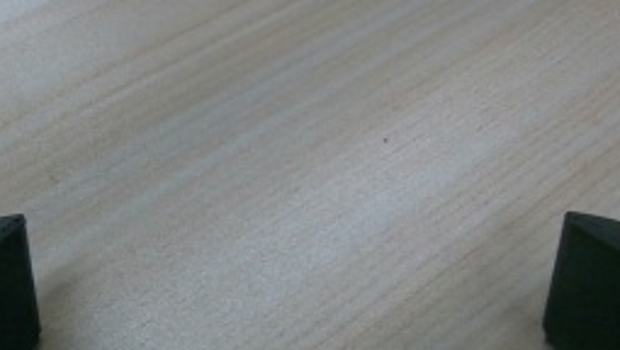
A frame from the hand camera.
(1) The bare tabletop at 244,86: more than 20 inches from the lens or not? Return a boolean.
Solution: false
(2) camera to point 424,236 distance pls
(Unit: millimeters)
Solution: 139 millimeters
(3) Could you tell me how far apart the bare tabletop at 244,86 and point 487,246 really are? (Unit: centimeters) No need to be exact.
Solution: 8 centimeters
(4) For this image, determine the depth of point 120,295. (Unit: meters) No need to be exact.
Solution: 0.12 meters
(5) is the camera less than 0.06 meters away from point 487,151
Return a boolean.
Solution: false
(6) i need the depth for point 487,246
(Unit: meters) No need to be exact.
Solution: 0.14 meters
